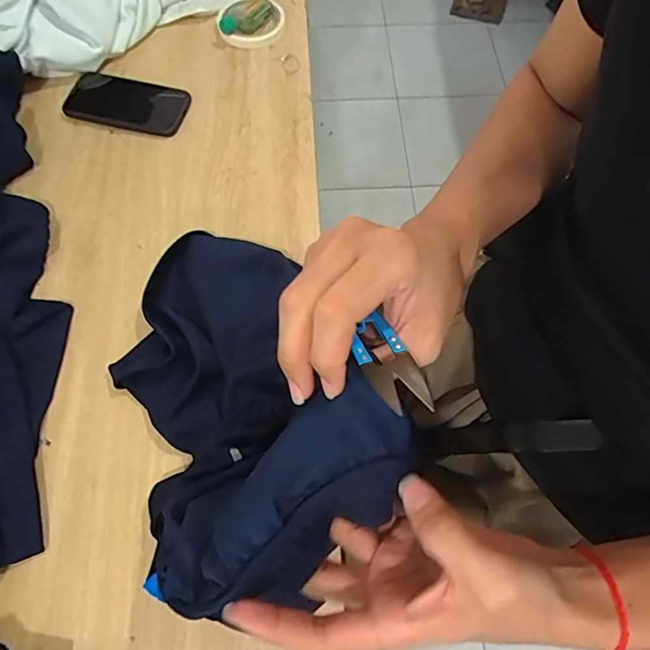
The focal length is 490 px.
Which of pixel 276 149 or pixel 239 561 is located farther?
pixel 276 149

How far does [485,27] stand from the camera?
78.77 inches

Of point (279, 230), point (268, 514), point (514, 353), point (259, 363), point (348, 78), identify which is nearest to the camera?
point (268, 514)

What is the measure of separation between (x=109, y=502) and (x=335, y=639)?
272 mm

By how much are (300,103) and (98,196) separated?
11.09 inches

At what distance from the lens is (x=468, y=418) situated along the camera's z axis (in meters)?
0.435

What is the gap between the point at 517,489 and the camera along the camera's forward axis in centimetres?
39.5

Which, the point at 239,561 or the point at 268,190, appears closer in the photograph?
the point at 239,561

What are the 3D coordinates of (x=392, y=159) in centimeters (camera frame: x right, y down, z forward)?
(23.9, -58.4, 173.8)

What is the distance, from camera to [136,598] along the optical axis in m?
0.408

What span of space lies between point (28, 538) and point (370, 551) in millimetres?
313

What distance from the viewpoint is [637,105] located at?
0.881 feet

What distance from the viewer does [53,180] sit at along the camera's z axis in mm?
596

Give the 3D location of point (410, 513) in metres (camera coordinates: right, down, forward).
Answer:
(0.046, 0.102, 0.265)

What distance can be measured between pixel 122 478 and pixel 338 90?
1644 mm

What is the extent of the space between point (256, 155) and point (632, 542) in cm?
53.9

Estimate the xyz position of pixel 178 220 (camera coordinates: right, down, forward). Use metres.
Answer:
(-0.169, -0.121, 0.567)

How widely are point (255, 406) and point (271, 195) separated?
278mm

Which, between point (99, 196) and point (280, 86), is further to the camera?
point (280, 86)

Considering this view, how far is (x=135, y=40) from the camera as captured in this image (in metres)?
0.689

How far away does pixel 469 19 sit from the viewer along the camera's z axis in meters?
2.034

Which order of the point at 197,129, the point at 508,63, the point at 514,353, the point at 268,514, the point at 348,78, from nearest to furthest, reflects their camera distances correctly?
the point at 268,514
the point at 514,353
the point at 197,129
the point at 348,78
the point at 508,63

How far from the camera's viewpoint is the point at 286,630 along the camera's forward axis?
0.856ft
